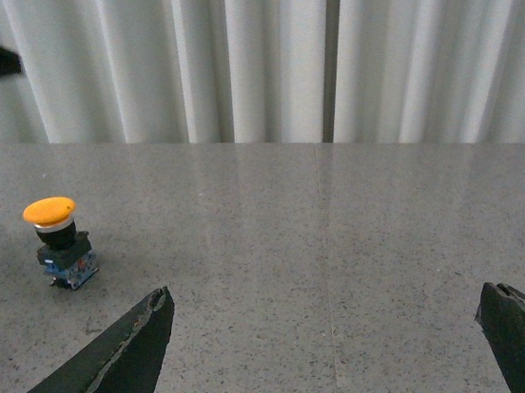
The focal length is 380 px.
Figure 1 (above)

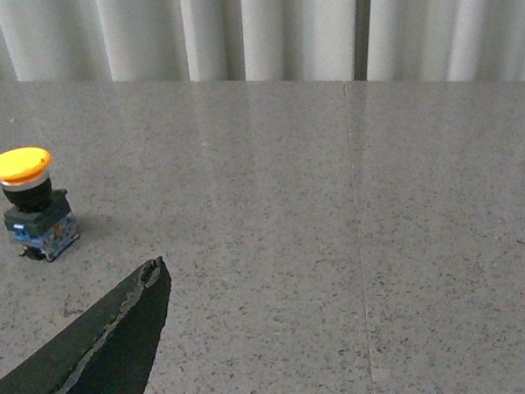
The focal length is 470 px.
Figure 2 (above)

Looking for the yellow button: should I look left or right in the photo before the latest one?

Left

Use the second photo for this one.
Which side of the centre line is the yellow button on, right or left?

Left

